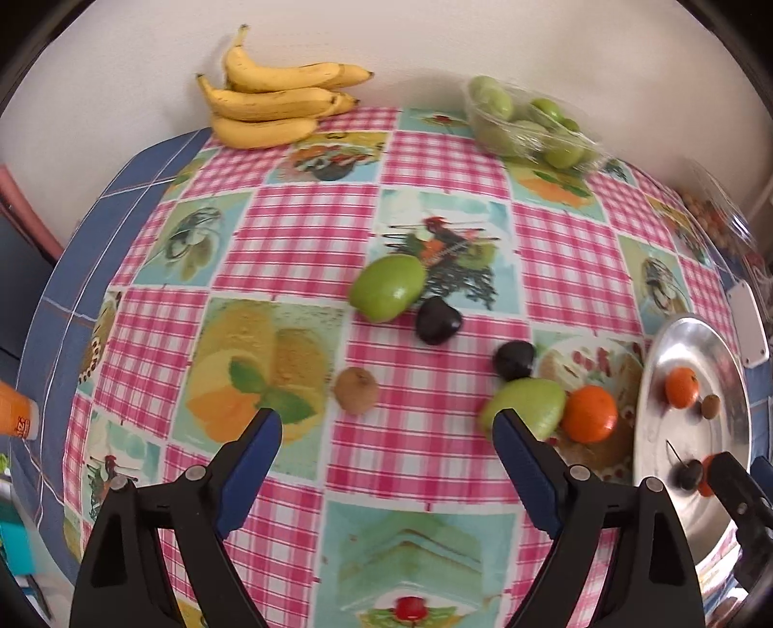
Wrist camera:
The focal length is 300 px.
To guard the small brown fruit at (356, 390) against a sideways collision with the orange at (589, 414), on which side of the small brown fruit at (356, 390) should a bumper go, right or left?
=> Right.
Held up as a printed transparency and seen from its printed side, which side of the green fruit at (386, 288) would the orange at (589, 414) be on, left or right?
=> Right.
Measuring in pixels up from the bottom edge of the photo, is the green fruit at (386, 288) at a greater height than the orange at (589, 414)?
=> Yes.
